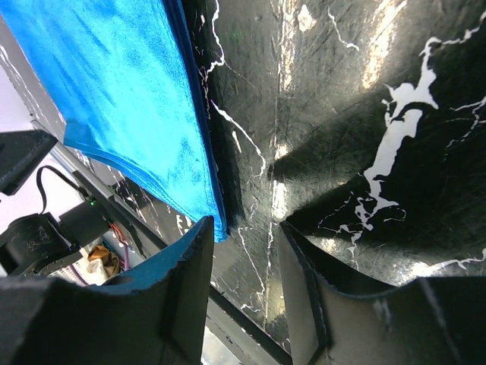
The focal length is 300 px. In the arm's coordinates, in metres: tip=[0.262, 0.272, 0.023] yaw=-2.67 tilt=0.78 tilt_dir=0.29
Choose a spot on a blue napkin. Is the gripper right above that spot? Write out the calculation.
Blue napkin: pixel (114, 62)
Where the gripper would land: (261, 209)
Error right in the image ≈ -0.113 m
Error up in the image ≈ 0.051 m
Image right, in the arm's axes = (cos(yaw), sin(yaw)) = (cos(-2.67), sin(-2.67)) = (-0.891, -0.454)
Image up, in the arm's axes = (-sin(yaw), cos(yaw)) = (0.454, -0.891)
Move = error right * image right + error up * image up = -0.113 * (-0.891, -0.454) + 0.051 * (0.454, -0.891) = (0.124, 0.006) m
New position = tip + move = (0.262, 0.272) + (0.124, 0.006) = (0.386, 0.278) m
Distance to move = sqrt(0.124^2 + 0.006^2) = 0.124 m
Lined up (within 0.02 m)? 0.124 >= 0.02, so no
